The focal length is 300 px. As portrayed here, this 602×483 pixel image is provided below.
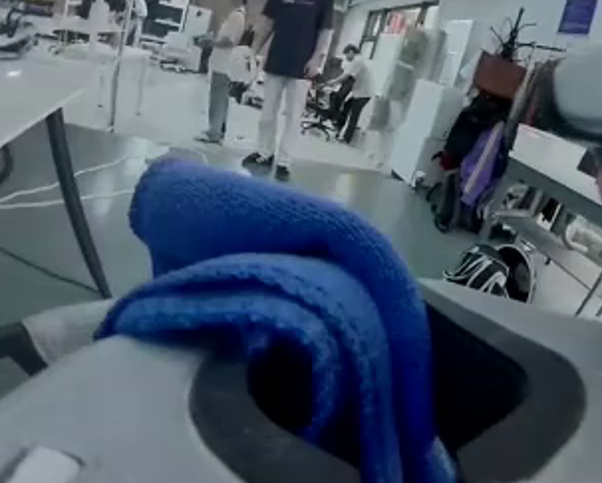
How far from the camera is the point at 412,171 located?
8.707 feet

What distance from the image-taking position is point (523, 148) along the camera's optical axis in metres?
1.170

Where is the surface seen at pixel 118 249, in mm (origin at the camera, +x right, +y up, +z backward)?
(-783, -73, -1312)

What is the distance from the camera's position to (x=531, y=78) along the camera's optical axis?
1374 mm

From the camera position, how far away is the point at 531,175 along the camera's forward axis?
43.29 inches

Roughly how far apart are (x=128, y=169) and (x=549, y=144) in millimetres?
2371

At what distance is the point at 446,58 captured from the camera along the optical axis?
2.250m

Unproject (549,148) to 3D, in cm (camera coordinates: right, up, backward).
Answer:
(115.8, 36.5, -105.1)

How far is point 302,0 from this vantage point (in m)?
1.687

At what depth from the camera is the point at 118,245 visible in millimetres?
1327

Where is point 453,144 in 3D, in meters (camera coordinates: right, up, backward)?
(1.109, 0.670, -1.915)

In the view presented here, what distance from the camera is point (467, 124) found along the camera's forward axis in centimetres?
176.3

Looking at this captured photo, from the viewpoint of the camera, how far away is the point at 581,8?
3.500ft
